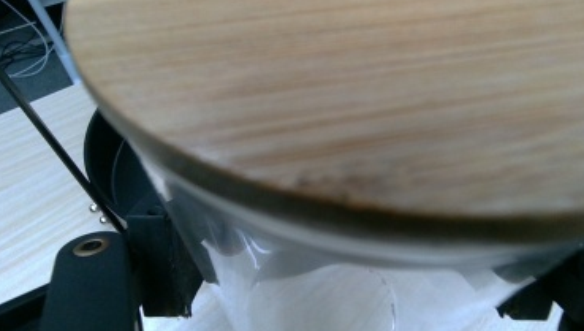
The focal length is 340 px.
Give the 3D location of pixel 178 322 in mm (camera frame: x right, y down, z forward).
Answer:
(-65, 90, 200)

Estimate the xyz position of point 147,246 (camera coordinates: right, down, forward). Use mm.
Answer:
(-31, 17, 75)

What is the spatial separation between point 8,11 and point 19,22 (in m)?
0.065

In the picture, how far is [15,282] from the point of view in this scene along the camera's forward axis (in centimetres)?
22.6

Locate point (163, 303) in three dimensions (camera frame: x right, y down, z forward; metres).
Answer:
(-0.029, 0.031, 0.077)

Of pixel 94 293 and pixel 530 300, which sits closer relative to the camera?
pixel 94 293

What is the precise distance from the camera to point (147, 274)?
0.076m

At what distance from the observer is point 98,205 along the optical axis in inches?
8.45

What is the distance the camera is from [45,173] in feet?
0.963

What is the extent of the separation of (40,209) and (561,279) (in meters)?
0.317

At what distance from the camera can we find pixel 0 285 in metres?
0.225

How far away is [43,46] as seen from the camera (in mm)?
1872

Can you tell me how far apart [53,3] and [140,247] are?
2151mm

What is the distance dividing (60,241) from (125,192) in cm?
5.2

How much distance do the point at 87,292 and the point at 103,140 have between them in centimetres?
25.3

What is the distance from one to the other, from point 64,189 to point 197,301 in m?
0.159

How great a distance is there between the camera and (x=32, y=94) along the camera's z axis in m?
1.620

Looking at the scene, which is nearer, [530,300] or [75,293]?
[75,293]

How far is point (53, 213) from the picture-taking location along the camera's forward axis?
263 mm

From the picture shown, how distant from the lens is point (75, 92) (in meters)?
0.378
